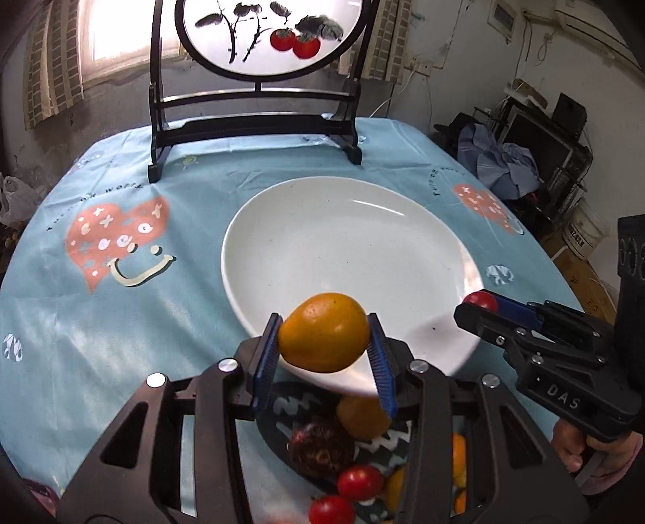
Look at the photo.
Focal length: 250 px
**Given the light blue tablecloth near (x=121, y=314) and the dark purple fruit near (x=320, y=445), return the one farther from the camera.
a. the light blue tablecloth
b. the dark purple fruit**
a. the light blue tablecloth

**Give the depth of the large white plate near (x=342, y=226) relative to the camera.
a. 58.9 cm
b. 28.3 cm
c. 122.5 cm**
b. 28.3 cm

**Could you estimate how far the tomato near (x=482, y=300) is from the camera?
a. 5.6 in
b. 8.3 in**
a. 5.6 in

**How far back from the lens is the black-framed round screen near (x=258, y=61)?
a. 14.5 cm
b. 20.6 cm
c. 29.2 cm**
c. 29.2 cm

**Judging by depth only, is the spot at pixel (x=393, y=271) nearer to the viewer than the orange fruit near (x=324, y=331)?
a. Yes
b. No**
b. No

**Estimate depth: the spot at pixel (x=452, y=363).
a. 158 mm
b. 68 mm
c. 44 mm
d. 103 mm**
a. 158 mm

